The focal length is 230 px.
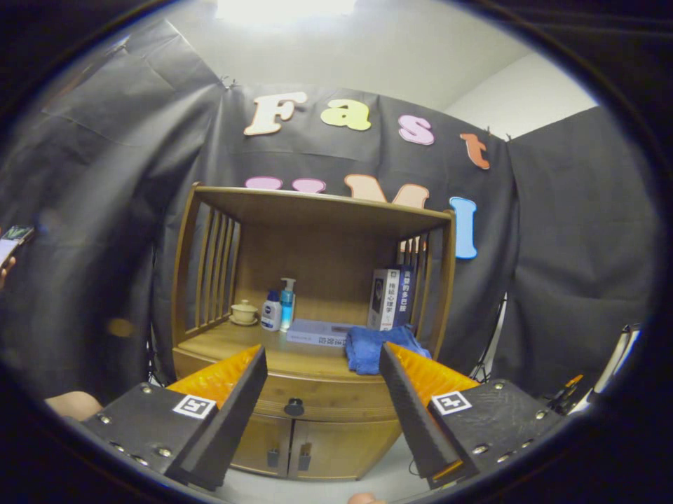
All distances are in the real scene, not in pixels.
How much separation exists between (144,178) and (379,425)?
1079 mm

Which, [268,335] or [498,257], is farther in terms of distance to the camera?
[498,257]

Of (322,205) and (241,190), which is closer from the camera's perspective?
(241,190)

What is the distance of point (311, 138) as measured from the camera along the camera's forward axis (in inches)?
35.96

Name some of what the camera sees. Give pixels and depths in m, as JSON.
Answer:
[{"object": "closed drawer", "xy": [320, 399], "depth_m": 0.347}, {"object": "countertop", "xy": [235, 344], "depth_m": 0.454}]

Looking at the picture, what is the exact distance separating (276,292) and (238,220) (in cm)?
29.1

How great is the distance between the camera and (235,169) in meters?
0.870

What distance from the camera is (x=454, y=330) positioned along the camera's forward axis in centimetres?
86.4

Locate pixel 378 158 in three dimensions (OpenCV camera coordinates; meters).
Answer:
(0.186, -0.474, 0.926)

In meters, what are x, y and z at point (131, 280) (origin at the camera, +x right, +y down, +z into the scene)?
(-0.737, 0.107, 0.574)

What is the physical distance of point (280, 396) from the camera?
1.118 feet

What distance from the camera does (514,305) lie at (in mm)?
897

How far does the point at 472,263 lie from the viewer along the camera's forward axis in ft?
2.930

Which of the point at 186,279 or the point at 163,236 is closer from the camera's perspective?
the point at 186,279

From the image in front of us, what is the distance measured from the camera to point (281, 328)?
0.631 meters

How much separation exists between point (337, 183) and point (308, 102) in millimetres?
608

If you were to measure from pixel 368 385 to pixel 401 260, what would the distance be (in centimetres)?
49.6

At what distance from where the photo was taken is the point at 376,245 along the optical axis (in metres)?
0.773
